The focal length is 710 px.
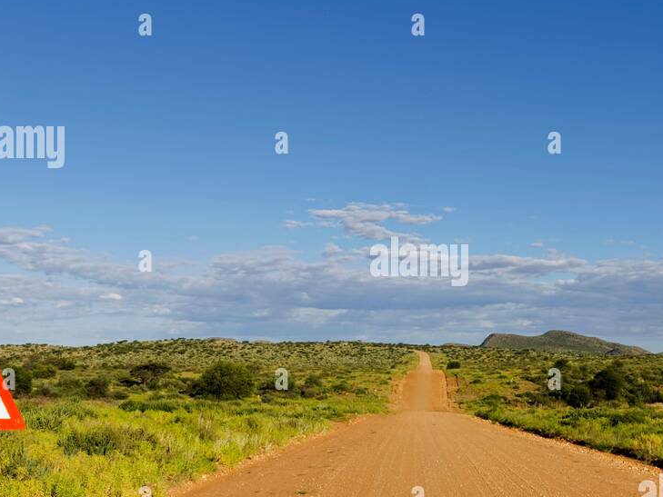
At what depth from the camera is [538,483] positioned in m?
12.7

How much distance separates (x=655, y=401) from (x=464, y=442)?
2650 centimetres

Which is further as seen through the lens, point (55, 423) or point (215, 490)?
point (55, 423)

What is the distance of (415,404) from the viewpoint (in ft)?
162

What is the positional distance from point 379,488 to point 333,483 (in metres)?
1.06

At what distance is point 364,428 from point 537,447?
963 centimetres

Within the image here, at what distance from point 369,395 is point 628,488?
40560 mm

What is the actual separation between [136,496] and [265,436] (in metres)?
8.69

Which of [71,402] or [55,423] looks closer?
[55,423]

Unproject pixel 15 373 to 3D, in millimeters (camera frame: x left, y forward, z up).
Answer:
(15875, 38046, -6463)

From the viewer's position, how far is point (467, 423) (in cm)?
3023

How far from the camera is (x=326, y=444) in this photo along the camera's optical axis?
2111 centimetres

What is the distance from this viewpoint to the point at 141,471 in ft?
41.7

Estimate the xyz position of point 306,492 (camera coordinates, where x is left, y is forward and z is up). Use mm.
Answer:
(440, 12363, -4291)

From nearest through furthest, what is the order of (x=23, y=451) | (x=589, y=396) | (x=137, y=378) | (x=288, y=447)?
1. (x=23, y=451)
2. (x=288, y=447)
3. (x=589, y=396)
4. (x=137, y=378)

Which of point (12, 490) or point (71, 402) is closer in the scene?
point (12, 490)

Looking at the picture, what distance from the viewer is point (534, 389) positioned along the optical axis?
55.0 m

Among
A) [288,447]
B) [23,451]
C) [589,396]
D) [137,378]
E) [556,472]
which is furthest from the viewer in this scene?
[137,378]

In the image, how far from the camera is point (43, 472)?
36.0 feet

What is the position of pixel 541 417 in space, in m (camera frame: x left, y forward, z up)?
(-9.10, 29.73, -7.34)

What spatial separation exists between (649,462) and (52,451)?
12.8 metres

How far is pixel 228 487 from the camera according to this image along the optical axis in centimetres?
1341

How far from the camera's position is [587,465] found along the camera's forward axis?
15371 mm
